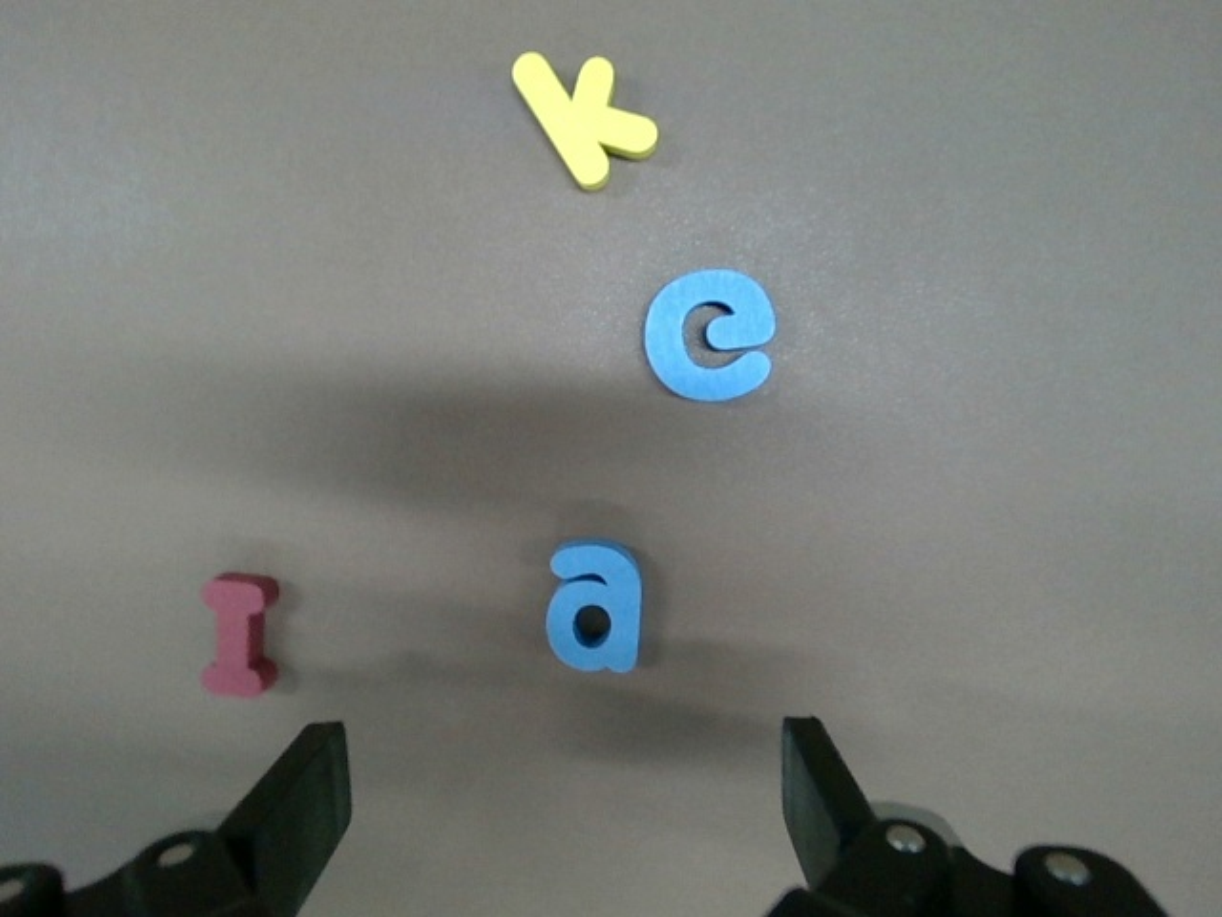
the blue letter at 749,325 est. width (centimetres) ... 3
